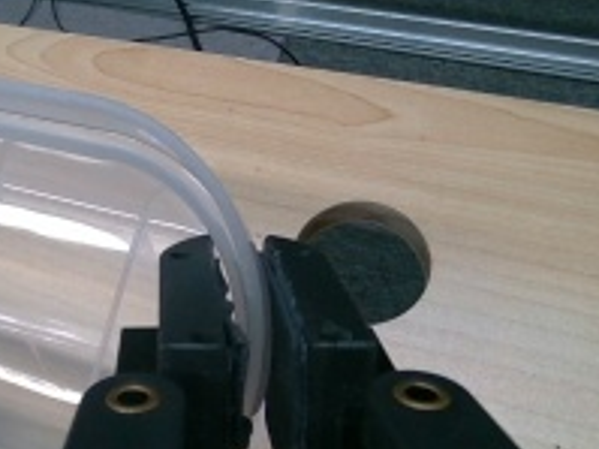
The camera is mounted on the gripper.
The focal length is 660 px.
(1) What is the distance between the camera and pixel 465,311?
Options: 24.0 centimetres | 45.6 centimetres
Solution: 24.0 centimetres
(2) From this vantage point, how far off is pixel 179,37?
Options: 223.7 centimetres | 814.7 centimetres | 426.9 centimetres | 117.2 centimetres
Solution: 117.2 centimetres
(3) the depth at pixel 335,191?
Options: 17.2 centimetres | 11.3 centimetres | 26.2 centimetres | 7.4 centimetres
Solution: 26.2 centimetres
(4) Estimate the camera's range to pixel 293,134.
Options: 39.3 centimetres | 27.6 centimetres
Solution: 27.6 centimetres
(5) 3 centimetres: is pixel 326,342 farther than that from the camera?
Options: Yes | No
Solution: Yes
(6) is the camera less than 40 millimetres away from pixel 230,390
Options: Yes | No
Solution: No
